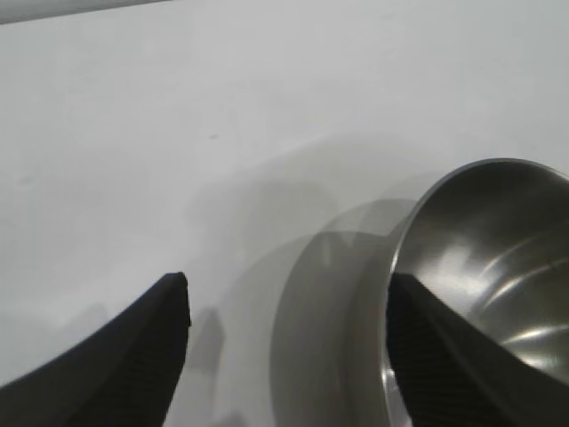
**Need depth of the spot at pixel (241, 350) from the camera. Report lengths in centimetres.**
Close to 25.3 centimetres.

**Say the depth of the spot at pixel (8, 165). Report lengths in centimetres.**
It's 23.9 centimetres away.

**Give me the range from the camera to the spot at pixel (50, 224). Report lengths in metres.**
The camera is 0.236 metres from the spot at pixel (50, 224).

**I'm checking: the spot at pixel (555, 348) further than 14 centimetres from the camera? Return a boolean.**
True

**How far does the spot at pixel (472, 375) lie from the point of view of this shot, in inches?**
The spot at pixel (472, 375) sits about 3.0 inches away.

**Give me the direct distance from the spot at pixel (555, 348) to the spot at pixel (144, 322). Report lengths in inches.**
About 11.2 inches, straight-line.

